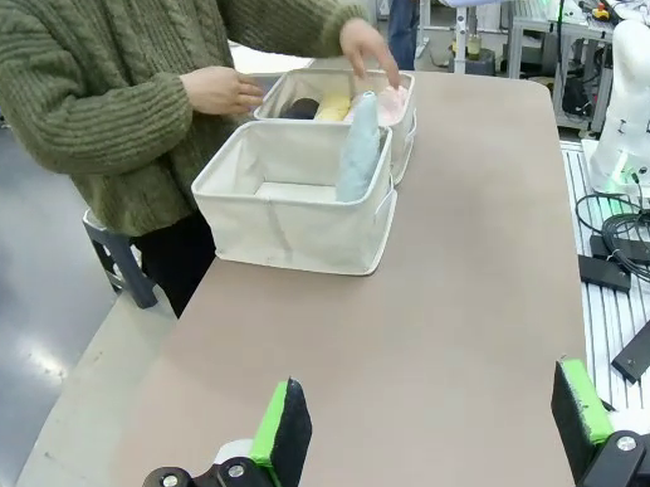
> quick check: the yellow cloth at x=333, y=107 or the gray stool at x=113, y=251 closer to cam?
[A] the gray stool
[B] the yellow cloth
[B] the yellow cloth
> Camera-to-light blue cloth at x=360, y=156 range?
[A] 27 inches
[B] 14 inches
[A] 27 inches
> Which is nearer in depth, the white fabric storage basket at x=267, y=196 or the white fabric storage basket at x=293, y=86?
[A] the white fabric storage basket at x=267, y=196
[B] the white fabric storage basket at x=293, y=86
[A] the white fabric storage basket at x=267, y=196
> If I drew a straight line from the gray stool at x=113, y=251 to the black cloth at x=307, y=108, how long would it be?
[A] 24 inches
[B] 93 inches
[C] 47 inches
[C] 47 inches
